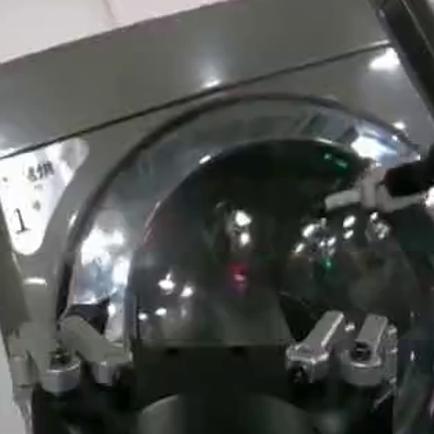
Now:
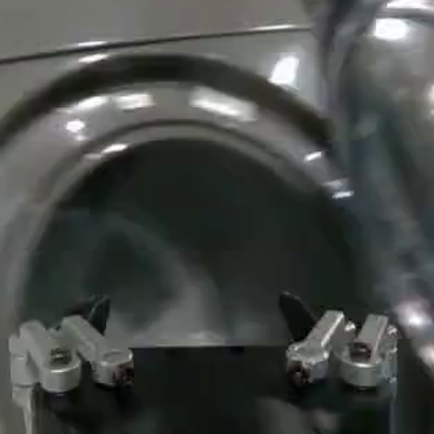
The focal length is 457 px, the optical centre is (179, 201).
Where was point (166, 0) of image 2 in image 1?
[243, 43]
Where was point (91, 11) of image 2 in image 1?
[181, 66]
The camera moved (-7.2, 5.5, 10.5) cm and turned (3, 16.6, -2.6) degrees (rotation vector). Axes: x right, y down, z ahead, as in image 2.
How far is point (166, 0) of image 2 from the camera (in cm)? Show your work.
In image 1: (243, 43)
Lens distortion: small
Corrected for the turn = (243, 43) rotated by (-3, -16.6, 2.6) degrees = (116, 70)
Parallax in y = 70 - 0 = 70 px
Pixels from centre = 70 - 201 = -131 px
Depth = (focal length * move down - pixels from centre * move ahead) / parallax = (457 * 5.5 - (-131) * 10.5) / 70 = (2513.5 - (-1375.5)) / 70 = 3889 / 70 = 55.6 cm
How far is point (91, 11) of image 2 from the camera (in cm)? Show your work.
In image 1: (181, 66)
Lens distortion: small
Corrected for the turn = (181, 66) rotated by (-3, -16.6, 2.6) degrees = (52, 84)
Parallax in y = 84 - 11 = 73 px
Pixels from centre = 84 - 201 = -117 px
Depth = (focal length * move down - pixels from centre * move ahead) / parallax = (457 * 5.5 - (-117) * 10.5) / 73 = (2513.5 - (-1228.5)) / 73 = 3742 / 73 = 51.3 cm
